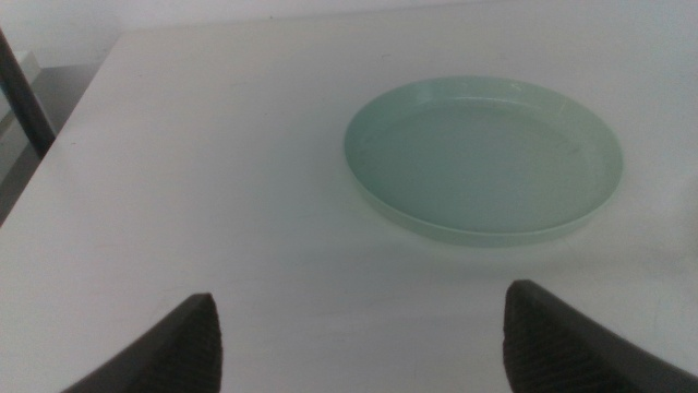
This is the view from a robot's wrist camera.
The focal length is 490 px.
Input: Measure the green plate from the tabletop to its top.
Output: 0.6 inches
